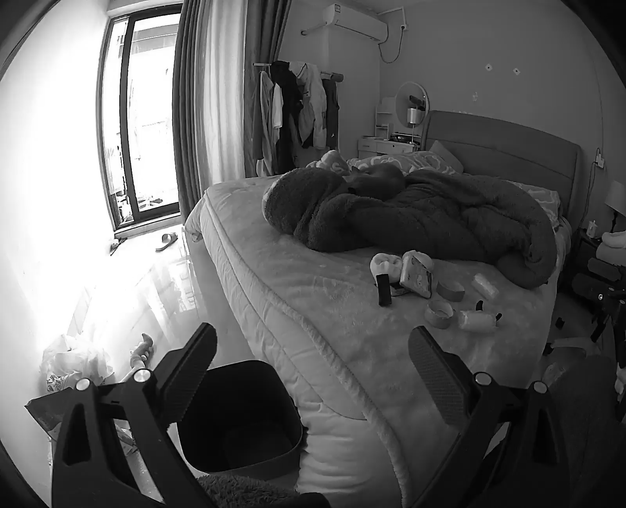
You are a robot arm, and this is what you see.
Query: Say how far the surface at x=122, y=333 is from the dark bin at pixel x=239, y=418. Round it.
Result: 0.73 metres
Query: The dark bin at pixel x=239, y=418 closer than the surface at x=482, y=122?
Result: yes
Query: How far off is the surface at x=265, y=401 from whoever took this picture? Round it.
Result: 0.51 metres
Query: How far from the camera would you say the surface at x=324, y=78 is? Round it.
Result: 1.85 metres
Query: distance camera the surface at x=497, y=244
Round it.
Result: 0.45 metres
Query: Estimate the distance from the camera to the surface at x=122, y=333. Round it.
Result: 0.81 metres
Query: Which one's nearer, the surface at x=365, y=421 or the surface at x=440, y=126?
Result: the surface at x=365, y=421
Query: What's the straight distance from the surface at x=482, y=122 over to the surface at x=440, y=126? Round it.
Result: 0.44 metres
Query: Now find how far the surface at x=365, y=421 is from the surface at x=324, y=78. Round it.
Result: 2.53 metres
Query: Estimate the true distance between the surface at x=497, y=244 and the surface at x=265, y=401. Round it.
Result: 0.69 metres
